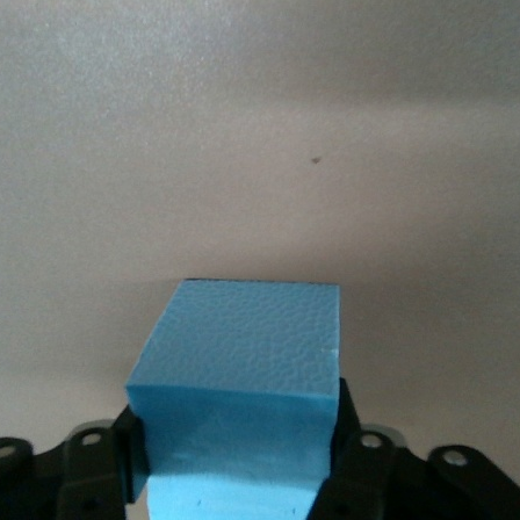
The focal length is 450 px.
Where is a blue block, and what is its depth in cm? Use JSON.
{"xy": [232, 387], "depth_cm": 12.0}
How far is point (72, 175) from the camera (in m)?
0.15
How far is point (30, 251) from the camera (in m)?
0.17
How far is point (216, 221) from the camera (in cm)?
15.1
